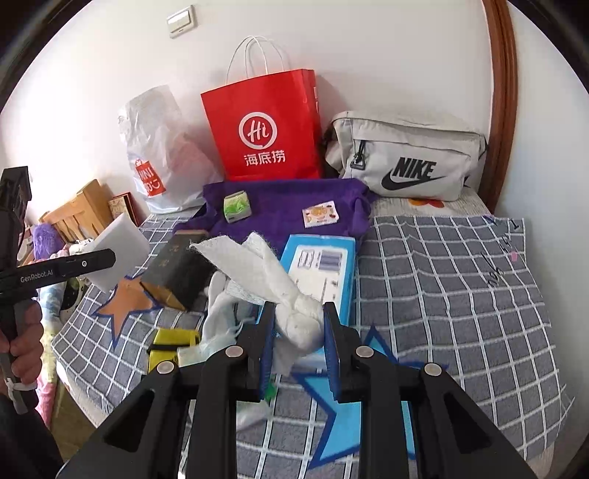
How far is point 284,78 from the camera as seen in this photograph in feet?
1.114

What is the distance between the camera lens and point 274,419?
7.34 inches

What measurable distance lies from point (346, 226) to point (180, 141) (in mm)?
414

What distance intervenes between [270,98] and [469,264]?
1.534 ft

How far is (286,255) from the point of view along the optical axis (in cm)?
28.0

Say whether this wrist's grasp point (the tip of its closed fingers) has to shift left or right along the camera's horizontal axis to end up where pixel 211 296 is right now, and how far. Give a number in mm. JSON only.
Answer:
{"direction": "left", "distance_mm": 109}

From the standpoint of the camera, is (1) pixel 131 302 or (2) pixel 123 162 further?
(2) pixel 123 162

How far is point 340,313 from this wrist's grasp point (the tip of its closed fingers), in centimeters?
9.7

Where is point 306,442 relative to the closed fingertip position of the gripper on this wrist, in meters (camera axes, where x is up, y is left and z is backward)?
(-0.151, -0.006, -0.035)

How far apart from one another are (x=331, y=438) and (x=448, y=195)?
1.620 feet

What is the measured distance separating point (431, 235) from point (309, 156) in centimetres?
29.0

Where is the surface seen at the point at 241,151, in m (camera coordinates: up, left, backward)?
(0.222, 0.129, -0.464)

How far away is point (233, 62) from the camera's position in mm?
399

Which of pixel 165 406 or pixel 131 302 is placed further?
pixel 131 302

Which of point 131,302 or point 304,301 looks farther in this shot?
point 131,302

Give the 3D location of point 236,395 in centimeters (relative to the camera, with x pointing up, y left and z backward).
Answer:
(-4.7, 2.0, -6.0)

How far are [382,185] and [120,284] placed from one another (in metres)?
0.589

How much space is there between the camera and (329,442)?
160 millimetres

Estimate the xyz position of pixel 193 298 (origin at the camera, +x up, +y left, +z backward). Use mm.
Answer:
(-72, 161, -312)

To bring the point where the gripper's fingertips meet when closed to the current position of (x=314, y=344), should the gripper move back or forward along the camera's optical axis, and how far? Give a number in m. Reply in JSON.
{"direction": "back", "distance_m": 0.024}

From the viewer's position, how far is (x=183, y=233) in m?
0.349

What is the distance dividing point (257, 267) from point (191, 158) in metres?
0.458

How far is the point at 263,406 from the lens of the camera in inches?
7.46

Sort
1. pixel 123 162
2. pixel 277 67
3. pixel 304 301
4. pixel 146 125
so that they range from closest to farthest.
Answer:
pixel 304 301 < pixel 146 125 < pixel 277 67 < pixel 123 162

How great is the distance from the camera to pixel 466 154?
1.159 feet

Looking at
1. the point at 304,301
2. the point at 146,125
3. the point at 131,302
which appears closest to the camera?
the point at 304,301

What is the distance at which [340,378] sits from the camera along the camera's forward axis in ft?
0.215
